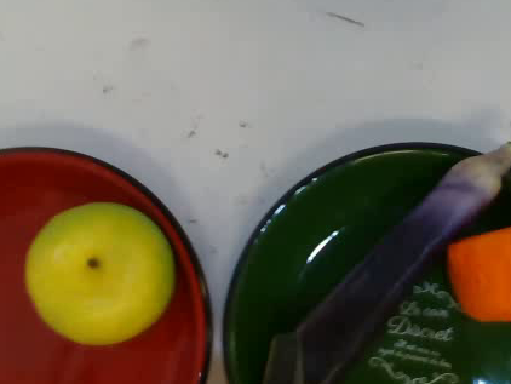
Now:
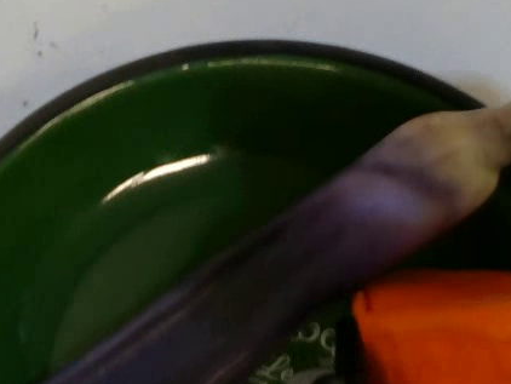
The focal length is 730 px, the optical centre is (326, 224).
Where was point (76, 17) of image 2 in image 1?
[281, 155]
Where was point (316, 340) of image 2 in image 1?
[428, 291]
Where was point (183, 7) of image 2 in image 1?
[332, 141]
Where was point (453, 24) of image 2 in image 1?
[466, 126]
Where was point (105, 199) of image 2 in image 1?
[311, 237]
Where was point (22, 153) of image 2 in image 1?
[281, 214]
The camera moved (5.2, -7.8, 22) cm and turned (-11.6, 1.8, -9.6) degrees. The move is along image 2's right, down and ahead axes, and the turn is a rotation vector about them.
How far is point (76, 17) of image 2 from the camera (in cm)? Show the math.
In image 1: (281, 155)
Lens distortion: small
With the camera's turn undone = (281, 155) rotated by (11.6, -1.8, 9.6) degrees = (281, -8)
Disparity in x = 281 - 76 = 205 px
Pixels from centre = 281 - 326 = -45 px
Depth = (focal length * move right - pixels from centre * move ahead) / disparity = (730 * 5.2 - (-45) * 22) / 205 = (3796 - (-990)) / 205 = 4786 / 205 = 23.3 cm
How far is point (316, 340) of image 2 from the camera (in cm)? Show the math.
In image 1: (428, 291)
Lens distortion: small
With the camera's turn undone = (428, 291) rotated by (11.6, -1.8, 9.6) degrees = (405, 158)
Disparity in y = 158 - 340 = -182 px
Pixels from centre = 158 - 224 = -66 px
Depth = (focal length * move down - pixels from centre * move ahead) / disparity = (730 * (-7.8) - (-66) * 22) / (-182) = (-5694 - (-1452)) / (-182) = -4242 / (-182) = 23.3 cm
